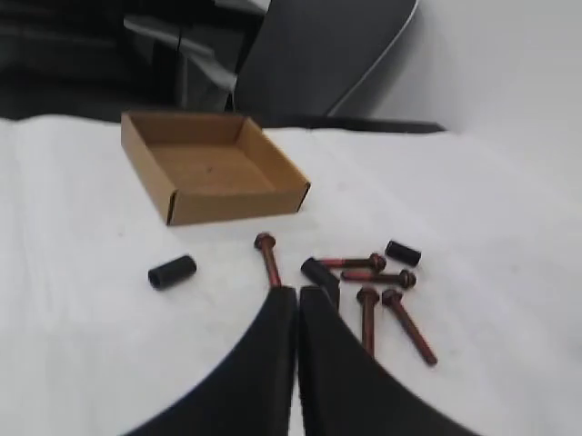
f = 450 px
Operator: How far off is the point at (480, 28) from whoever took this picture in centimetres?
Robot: 88.4 cm
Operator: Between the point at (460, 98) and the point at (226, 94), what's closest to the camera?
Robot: The point at (460, 98)
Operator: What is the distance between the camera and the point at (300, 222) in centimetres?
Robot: 48.0 cm
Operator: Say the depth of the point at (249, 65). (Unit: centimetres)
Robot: 127.3 cm
